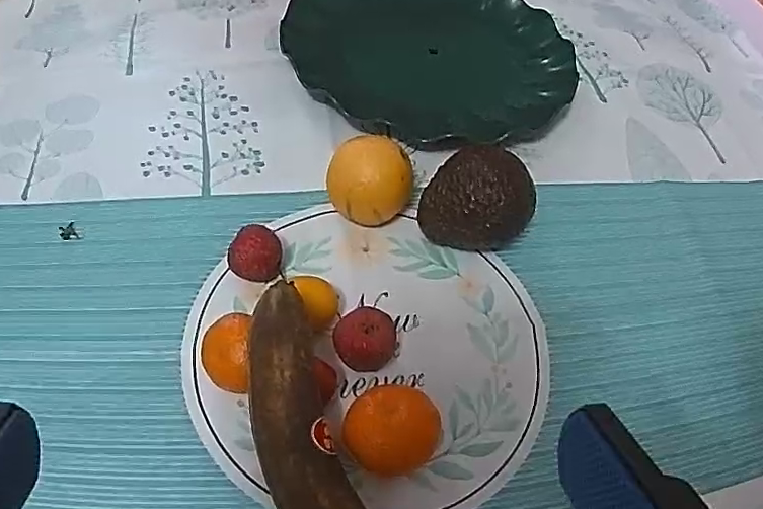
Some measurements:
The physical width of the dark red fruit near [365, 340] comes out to 0.03 m.
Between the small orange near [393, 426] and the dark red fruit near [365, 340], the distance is 0.05 m.
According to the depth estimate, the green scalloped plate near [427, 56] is 0.48 m from the camera.
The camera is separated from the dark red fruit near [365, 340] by 0.31 m.
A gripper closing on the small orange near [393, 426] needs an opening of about 0.05 m.
